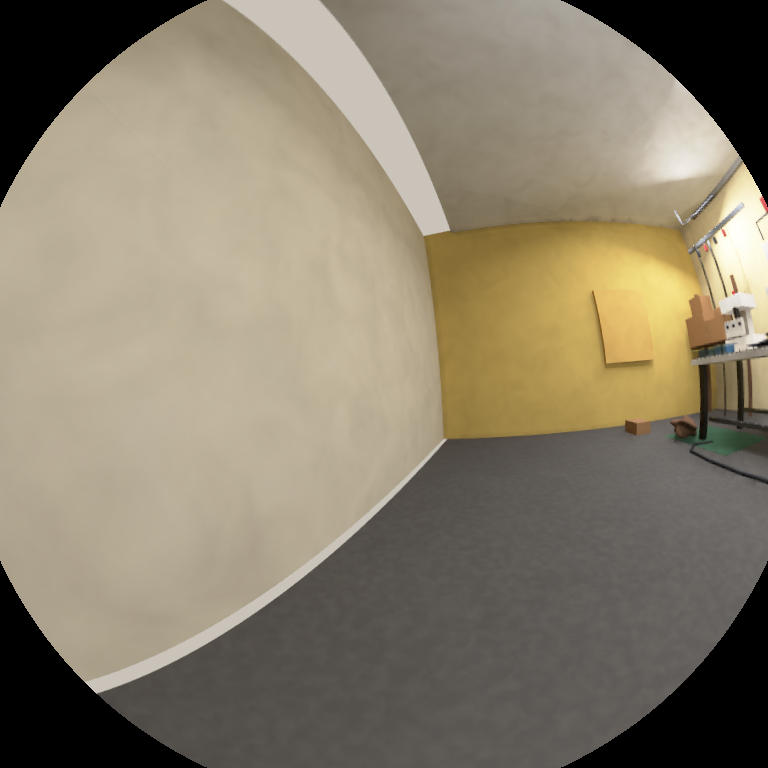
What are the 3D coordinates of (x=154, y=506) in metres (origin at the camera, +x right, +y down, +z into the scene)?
(-0.543, 0.290, 0.377)

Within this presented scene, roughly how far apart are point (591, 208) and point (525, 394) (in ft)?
9.73

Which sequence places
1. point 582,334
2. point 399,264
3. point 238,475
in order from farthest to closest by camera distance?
point 582,334 → point 399,264 → point 238,475

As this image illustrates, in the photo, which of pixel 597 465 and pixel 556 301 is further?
pixel 556 301

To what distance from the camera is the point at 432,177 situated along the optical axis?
2.18 meters

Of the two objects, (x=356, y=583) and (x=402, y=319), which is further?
(x=402, y=319)

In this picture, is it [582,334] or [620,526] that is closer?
[620,526]

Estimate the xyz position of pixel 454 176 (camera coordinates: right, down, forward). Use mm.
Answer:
(799, -2352, 2138)

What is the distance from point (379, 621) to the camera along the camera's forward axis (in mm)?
513

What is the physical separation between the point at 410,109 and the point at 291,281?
2.06 meters

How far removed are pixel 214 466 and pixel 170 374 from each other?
0.897 feet

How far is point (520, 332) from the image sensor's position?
2980 mm

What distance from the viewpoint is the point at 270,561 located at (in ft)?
2.18

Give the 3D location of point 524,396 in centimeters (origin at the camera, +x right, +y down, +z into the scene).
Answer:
(182.0, 16.2, 295.8)

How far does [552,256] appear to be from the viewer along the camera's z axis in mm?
2737

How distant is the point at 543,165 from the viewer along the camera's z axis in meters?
1.68

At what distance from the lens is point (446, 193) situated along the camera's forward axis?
245.2cm

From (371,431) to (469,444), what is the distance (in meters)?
1.85

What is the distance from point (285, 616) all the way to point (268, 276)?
3.735ft

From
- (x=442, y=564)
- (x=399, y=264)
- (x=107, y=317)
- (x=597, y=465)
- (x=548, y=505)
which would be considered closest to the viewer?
(x=107, y=317)

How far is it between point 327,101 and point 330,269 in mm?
1667

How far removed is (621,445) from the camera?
1643 mm

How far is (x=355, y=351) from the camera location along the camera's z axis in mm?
1351
